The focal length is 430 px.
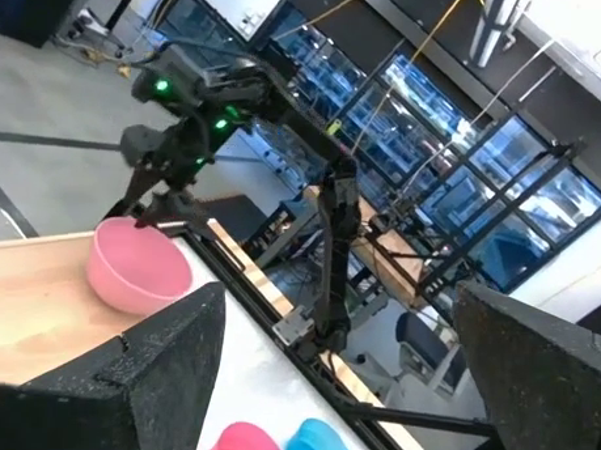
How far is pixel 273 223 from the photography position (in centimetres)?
299.4

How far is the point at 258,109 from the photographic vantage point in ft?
1.786

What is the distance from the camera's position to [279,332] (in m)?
0.882

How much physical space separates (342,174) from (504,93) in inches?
159.57

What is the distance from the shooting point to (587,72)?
377.4 centimetres

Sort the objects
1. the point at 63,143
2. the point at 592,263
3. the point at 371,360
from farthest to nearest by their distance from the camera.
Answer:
the point at 592,263, the point at 371,360, the point at 63,143

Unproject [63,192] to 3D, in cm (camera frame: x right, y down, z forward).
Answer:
(-117.4, -15.8, 209.6)

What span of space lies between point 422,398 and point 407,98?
107.64 inches

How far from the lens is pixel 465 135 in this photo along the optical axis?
4.026 m

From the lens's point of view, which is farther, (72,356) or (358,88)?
(358,88)

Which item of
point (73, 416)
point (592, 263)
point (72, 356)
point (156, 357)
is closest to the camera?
point (73, 416)

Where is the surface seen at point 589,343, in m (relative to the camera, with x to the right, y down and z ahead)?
(0.049, 0.020, 0.071)

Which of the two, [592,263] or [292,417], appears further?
[592,263]

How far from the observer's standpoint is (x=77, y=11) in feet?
10.393

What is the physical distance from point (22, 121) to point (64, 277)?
2.209m

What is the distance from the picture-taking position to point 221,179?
3.681m

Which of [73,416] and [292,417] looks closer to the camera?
[73,416]

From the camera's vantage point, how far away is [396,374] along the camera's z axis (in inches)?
114.92

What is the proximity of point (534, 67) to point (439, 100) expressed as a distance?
93.4 cm

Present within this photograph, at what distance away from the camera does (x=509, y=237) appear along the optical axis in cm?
426.0

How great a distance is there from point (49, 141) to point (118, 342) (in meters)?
2.660

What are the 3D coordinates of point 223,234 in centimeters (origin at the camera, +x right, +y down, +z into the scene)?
(-19.5, 2.5, 107.5)

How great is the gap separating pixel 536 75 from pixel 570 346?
15.361 feet
